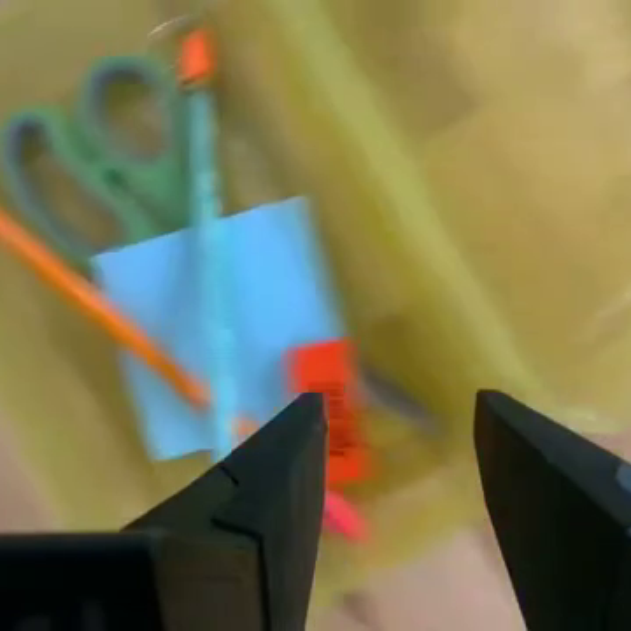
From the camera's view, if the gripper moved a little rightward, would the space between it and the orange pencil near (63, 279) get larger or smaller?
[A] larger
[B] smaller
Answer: A
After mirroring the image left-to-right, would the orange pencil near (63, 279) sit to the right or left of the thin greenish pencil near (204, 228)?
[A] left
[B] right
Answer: B
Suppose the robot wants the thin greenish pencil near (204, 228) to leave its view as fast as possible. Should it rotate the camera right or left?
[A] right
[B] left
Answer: A
